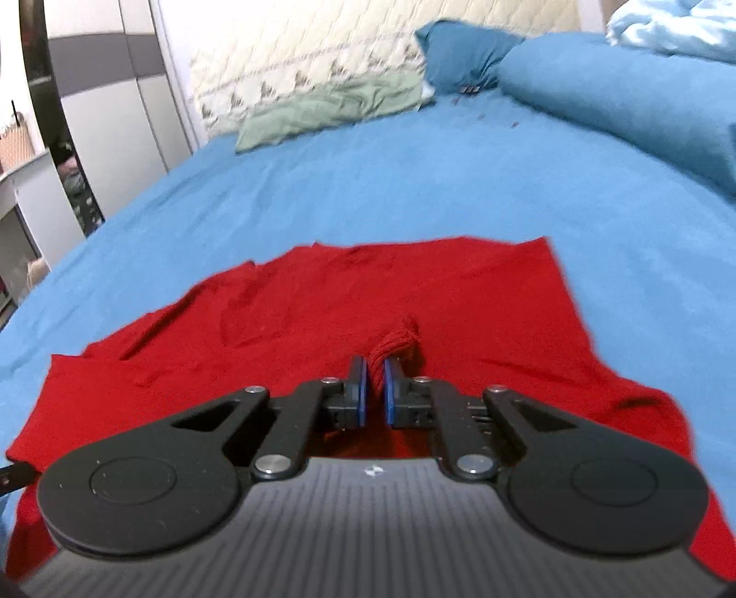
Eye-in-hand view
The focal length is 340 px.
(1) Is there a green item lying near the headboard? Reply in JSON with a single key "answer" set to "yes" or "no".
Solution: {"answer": "yes"}
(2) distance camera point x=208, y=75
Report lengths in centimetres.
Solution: It's about 123 cm away.
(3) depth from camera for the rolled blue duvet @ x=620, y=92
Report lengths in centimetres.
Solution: Approximately 36 cm.
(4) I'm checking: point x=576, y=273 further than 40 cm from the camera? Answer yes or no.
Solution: no
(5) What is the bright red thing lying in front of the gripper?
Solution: It is a piece of red cloth.
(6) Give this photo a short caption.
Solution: Gripper pinching fabric in a bedroom
